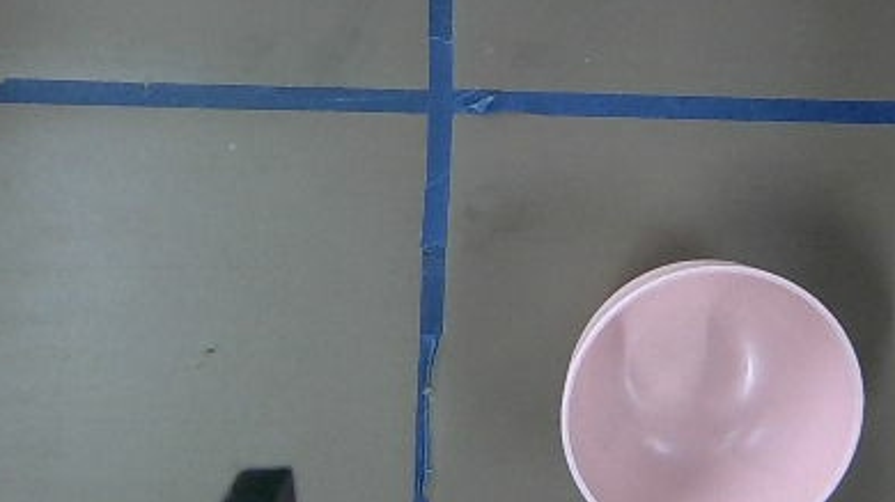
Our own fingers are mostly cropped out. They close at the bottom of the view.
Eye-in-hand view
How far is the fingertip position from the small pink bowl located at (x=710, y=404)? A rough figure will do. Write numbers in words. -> Three hundred twenty-one millimetres.
